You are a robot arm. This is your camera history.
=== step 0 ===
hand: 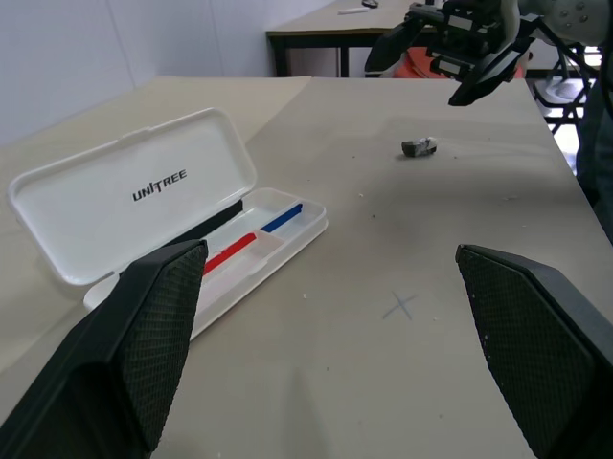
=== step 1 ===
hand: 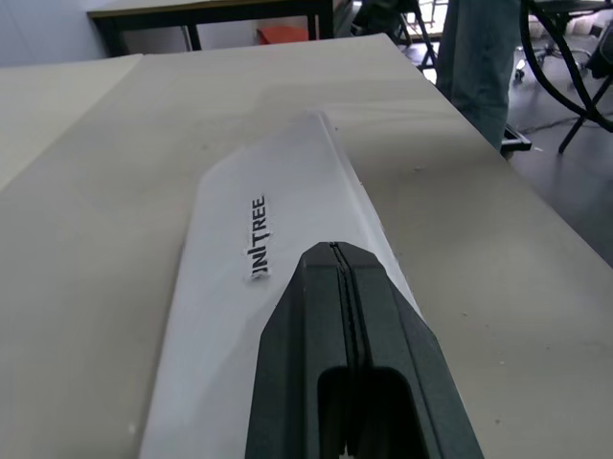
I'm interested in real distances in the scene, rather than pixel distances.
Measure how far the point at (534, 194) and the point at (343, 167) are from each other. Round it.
approx. 14 centimetres
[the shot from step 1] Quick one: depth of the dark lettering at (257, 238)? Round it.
approx. 14 centimetres
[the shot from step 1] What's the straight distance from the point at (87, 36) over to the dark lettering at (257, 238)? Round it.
approx. 107 centimetres
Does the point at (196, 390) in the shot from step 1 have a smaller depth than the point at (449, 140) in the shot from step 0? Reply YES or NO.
YES
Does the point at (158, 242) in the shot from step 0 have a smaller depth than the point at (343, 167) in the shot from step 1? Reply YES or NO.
NO
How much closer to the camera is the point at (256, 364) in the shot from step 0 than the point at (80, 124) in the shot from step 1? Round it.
17 centimetres
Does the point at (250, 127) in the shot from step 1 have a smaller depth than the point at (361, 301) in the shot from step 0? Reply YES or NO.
NO
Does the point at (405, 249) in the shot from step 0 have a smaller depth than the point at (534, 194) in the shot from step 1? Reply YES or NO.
NO
